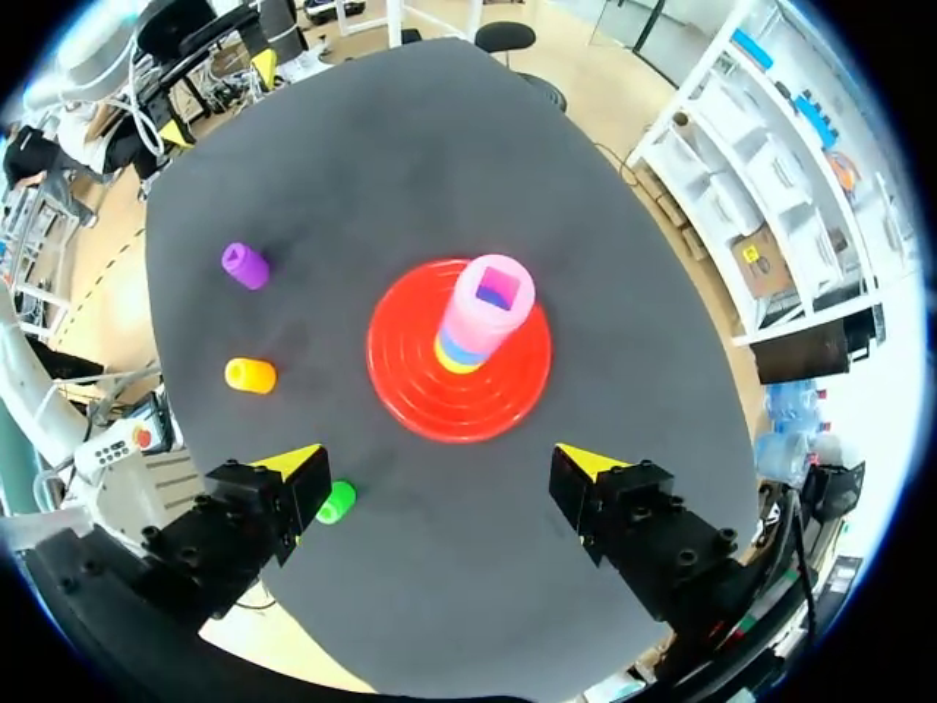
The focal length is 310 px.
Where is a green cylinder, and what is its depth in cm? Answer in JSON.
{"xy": [340, 501], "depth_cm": 22.8}
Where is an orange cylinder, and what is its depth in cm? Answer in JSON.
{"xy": [245, 374], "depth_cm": 22.6}
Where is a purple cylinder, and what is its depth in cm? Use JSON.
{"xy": [242, 262], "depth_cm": 24.5}
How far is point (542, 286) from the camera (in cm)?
30.6
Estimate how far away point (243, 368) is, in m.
0.227
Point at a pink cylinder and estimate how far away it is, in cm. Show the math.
Position in the image: (492, 296)
Opposite edges: (460, 277), (514, 330)
Span in the image = √((514 - 460)² + (330 - 277)²) = 76 px
Physical span ≈ 3.3 cm
Distance = focal length · physical span / span in the image = 310 · 3.3 / 76 = 13.5 cm
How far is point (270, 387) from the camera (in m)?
0.269
